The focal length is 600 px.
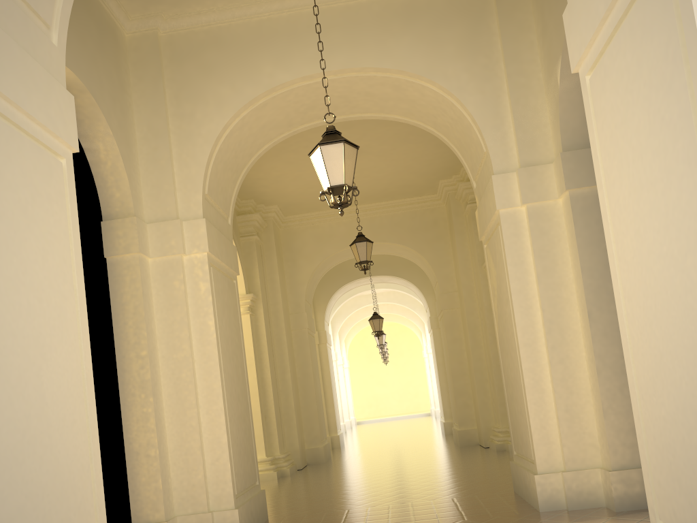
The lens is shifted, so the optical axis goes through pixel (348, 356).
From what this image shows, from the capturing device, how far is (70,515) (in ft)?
12.1

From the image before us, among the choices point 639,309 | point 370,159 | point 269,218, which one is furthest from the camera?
point 269,218

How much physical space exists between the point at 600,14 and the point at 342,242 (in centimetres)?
1255

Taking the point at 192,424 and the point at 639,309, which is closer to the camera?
the point at 639,309

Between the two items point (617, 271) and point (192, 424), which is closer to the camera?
point (617, 271)

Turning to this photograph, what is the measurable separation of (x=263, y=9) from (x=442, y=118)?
267 cm

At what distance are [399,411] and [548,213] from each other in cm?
3545

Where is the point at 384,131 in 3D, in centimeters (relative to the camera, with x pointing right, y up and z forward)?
(69, 435, 1152)

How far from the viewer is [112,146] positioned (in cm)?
684

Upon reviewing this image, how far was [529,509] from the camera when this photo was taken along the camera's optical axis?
277 inches

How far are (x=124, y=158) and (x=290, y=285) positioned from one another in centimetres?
905

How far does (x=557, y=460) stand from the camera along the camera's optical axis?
6904 mm

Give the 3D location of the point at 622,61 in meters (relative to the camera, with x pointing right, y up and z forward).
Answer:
(1.55, 1.67, 3.38)

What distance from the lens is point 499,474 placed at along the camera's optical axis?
32.6 feet

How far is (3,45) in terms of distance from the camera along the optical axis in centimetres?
356

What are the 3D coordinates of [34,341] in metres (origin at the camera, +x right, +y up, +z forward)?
(-1.87, 0.09, 3.54)

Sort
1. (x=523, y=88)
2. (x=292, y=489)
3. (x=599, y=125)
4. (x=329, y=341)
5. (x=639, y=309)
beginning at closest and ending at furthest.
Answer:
1. (x=639, y=309)
2. (x=599, y=125)
3. (x=523, y=88)
4. (x=292, y=489)
5. (x=329, y=341)

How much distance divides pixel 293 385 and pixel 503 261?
857cm

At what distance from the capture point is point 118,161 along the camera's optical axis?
6935 millimetres

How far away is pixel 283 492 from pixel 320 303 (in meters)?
10.4

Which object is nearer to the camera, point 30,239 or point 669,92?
point 669,92

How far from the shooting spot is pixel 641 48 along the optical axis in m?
3.14

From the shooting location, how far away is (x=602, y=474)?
6654 millimetres
